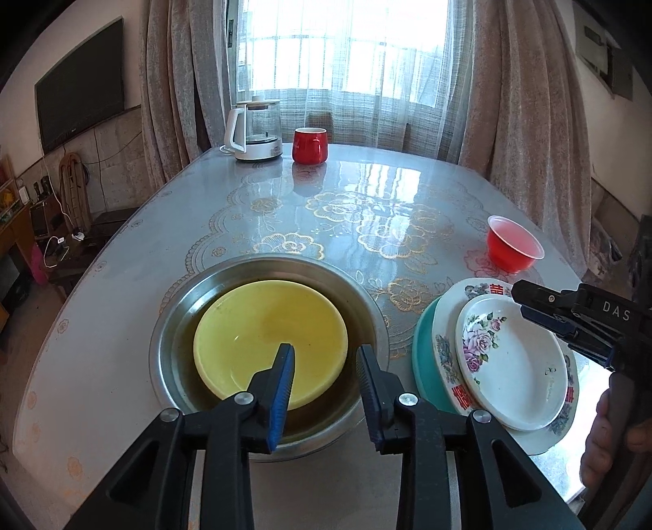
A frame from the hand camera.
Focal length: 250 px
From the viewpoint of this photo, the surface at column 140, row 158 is 96.6 cm away.
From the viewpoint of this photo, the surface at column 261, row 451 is 6.4 cm away.
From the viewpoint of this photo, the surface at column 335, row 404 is 14.6 cm away.
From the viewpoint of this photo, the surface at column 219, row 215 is 37.9 cm away.
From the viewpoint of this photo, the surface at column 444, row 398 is 15.6 cm away.
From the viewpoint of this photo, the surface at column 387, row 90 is 79.3 cm away.
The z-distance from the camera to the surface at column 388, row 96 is 81.5 cm.
